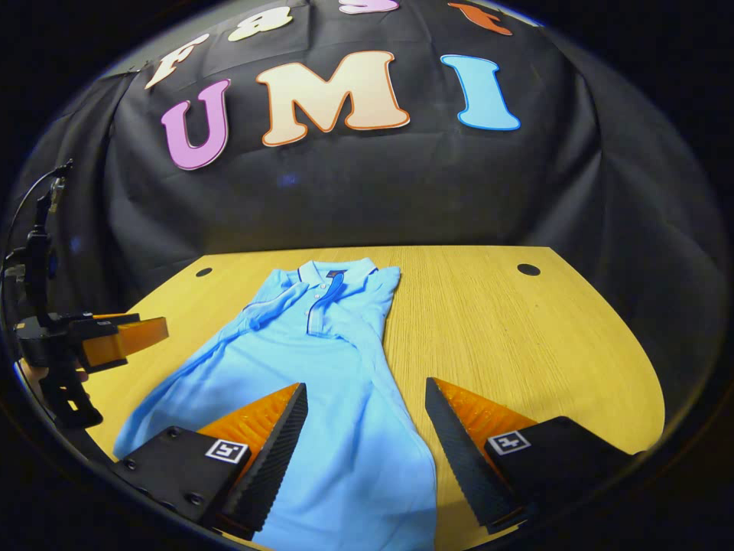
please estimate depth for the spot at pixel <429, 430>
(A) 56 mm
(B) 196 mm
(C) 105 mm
(B)
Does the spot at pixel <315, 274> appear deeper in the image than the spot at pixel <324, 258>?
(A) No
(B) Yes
(A)
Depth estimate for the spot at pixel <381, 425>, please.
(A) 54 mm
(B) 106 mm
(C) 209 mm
(C)
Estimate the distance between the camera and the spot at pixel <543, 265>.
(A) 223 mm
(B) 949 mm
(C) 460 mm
(C)
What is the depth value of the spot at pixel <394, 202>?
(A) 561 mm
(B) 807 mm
(A)
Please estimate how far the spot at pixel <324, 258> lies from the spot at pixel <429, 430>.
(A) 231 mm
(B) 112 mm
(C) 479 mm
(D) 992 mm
(C)
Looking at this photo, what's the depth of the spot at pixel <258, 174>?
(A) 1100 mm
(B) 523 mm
(B)
